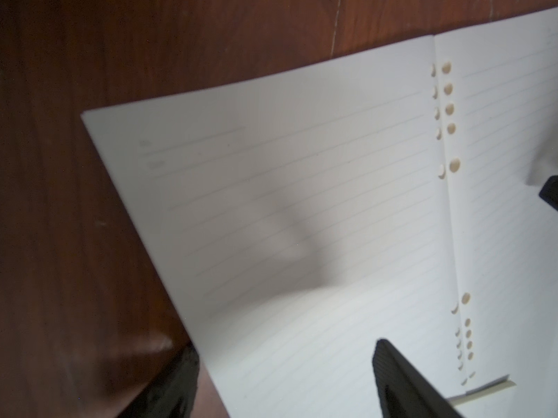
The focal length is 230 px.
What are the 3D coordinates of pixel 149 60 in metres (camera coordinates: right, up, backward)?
(-0.042, 0.046, -0.079)

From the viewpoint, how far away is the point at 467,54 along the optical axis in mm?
121

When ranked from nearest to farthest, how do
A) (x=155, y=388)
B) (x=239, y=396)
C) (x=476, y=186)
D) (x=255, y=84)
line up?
(x=155, y=388) < (x=255, y=84) < (x=239, y=396) < (x=476, y=186)

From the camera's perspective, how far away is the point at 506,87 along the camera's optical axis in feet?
0.447

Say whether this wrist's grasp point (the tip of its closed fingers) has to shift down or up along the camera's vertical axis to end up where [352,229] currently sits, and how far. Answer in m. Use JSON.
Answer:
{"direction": "up", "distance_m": 0.042}

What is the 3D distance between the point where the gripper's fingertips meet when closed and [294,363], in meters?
0.034

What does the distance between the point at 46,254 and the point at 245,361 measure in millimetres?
85

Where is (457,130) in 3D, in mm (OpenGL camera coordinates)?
(100, 41, -126)

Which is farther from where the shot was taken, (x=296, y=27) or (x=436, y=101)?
(x=436, y=101)

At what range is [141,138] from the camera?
0.082 meters

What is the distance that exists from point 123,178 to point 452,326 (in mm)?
212

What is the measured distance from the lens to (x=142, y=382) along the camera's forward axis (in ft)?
0.315

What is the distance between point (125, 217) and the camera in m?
0.085

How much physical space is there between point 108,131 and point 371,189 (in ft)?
0.353

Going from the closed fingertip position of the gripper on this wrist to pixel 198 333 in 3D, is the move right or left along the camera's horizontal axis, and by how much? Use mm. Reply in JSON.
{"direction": "left", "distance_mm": 39}

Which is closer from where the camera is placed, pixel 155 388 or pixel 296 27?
pixel 155 388

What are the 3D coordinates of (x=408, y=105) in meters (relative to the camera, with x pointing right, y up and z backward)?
(0.064, 0.048, -0.112)

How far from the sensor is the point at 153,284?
0.301 ft

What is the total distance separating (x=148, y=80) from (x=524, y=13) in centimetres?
20.9

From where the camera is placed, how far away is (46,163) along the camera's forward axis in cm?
7.5

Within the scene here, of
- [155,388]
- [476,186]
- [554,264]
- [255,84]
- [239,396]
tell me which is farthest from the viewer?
[554,264]

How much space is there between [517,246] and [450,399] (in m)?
0.125

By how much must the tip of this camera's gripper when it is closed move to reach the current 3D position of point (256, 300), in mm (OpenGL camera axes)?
(-15, 13, -12)

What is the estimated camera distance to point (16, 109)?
71mm

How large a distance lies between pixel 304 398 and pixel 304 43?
0.162 metres

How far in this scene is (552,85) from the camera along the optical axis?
0.153m
